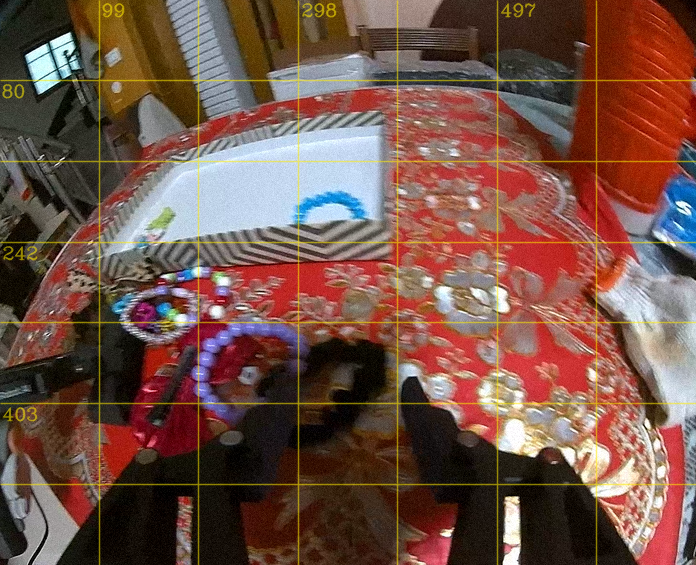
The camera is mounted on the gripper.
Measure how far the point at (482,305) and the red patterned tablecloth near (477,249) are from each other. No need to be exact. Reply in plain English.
Straight line: 5 cm.
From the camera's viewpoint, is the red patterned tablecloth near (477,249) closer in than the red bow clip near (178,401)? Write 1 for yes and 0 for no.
0
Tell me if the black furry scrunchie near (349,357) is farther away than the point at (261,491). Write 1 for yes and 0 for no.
1
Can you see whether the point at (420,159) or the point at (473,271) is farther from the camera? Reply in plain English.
It would be the point at (420,159).
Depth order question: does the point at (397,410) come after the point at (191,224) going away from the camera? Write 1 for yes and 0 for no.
0
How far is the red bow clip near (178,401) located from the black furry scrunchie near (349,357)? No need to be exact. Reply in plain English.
That's roughly 10 cm.
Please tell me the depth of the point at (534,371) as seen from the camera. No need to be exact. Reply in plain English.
It's roughly 13 cm from the lens.
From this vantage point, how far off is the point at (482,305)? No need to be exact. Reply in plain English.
About 17 cm.
